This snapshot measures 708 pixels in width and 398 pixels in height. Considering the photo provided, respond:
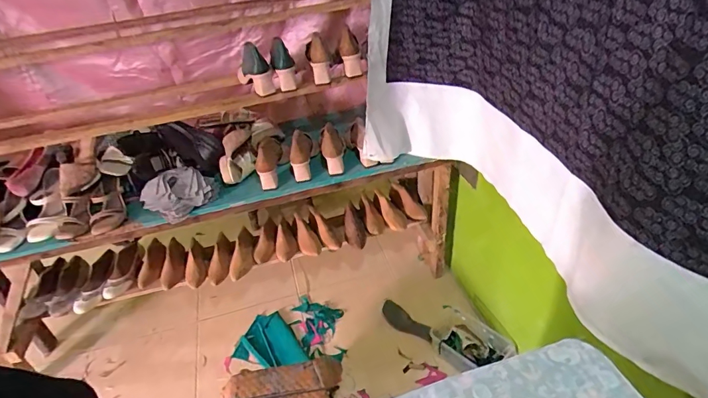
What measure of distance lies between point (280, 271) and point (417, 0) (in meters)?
1.204

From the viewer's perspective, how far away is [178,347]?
161.5 cm

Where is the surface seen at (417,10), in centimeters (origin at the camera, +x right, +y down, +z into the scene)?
(17.9, -52.8, 116.7)

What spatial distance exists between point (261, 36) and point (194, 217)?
0.630 meters

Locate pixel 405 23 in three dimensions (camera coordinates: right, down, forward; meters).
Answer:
(0.144, -0.491, 1.168)

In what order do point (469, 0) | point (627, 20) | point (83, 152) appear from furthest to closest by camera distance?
point (83, 152) → point (469, 0) → point (627, 20)

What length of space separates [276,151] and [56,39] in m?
0.681

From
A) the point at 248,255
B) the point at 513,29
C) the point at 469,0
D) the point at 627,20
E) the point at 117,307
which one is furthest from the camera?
the point at 117,307

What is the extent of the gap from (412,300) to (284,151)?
31.52 inches

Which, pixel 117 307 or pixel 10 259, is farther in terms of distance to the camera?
pixel 117 307

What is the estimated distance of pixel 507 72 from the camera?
40.26 inches

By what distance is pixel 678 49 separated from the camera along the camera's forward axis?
0.544 meters

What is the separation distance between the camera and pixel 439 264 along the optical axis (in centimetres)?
166.0

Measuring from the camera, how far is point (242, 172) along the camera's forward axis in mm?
1270

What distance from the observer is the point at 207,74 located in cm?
156.8

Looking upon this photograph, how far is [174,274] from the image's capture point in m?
1.637

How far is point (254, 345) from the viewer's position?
1.553 metres

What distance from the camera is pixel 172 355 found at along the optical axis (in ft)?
5.245

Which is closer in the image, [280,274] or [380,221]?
[380,221]

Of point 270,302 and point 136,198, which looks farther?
point 270,302

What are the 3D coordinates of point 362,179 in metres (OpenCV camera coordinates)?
(0.029, -0.063, 1.351)

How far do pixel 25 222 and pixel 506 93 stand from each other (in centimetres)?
139.0

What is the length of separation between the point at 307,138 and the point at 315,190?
0.583ft
